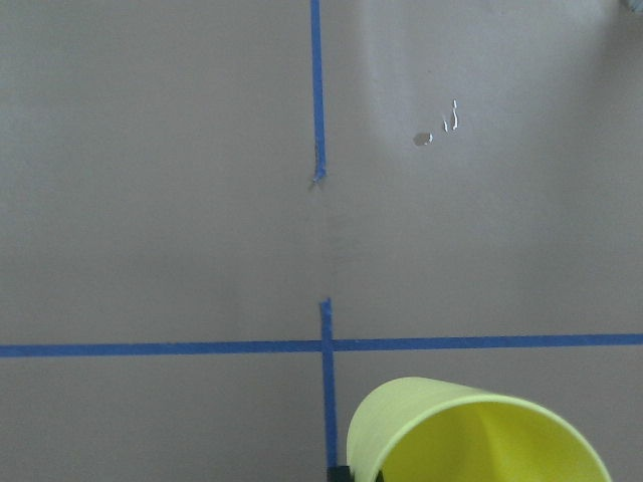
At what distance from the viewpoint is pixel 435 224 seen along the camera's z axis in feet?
1.46

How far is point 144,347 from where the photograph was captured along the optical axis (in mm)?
397

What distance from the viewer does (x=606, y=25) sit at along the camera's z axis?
532mm

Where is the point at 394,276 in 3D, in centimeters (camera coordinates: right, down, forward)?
(6.6, 3.0, 42.8)

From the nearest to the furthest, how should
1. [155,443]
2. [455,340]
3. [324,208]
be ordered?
1. [155,443]
2. [455,340]
3. [324,208]

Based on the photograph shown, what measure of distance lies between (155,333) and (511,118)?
407 mm

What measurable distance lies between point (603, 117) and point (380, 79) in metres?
0.24

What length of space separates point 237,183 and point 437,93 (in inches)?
9.03

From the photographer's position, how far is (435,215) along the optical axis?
448 millimetres

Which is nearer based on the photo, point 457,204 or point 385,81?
point 457,204

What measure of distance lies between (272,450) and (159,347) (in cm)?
12.8

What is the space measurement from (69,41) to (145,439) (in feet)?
1.33

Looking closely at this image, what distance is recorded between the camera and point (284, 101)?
479 millimetres

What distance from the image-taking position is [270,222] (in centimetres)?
43.8

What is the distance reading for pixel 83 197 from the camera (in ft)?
1.43

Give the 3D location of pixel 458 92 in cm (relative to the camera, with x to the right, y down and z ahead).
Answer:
(14.4, -15.9, 49.2)

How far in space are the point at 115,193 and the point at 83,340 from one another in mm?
137

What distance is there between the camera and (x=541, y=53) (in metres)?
0.51

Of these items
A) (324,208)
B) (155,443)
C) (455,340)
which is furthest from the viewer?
(324,208)

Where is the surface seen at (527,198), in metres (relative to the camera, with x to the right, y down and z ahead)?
(0.202, -0.045, 0.459)

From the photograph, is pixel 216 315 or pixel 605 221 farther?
pixel 605 221

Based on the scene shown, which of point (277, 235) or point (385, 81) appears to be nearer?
point (277, 235)

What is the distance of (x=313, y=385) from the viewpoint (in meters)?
0.40
